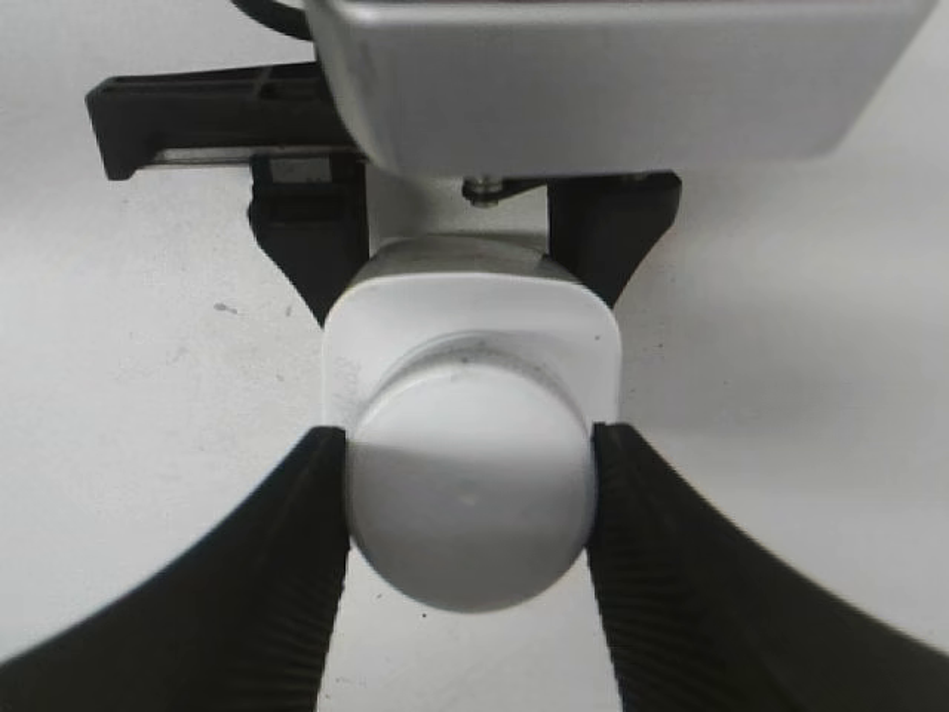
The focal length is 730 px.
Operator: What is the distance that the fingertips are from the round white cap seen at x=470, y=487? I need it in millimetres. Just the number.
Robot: 15
